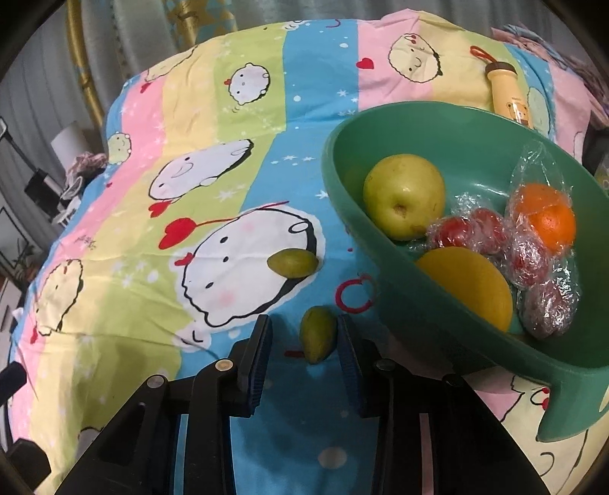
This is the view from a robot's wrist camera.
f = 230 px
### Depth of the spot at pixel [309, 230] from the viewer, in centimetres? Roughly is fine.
17 centimetres

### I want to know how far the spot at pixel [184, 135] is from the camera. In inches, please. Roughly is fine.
14 inches

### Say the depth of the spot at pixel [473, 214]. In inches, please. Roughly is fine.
5 inches

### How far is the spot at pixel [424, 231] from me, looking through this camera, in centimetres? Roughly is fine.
12 centimetres

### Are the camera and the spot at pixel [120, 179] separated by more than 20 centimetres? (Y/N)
Y

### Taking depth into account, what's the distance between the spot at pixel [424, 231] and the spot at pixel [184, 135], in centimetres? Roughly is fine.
44 centimetres

